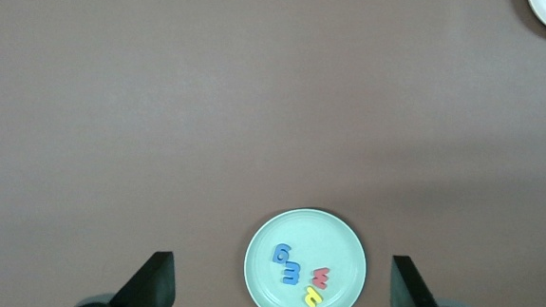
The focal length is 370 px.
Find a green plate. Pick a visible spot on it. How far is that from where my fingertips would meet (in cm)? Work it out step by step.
Where the fingertips would meet: pixel (283, 273), depth ≈ 16.4 cm
Green plate: pixel (302, 243), depth ≈ 62.1 cm
Ahead = object depth − fingertip depth = 62.1 − 16.4 = 45.7 cm
Right of the fingertips ≈ 0.3 cm
Down from the fingertips ≈ 12.2 cm
Distance = √(ahead² + right² + down²) = √(45.7² + 0.3² + 12.2²) = 47.3 cm
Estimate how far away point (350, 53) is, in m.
0.61
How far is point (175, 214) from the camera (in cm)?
61.7
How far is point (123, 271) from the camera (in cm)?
61.9
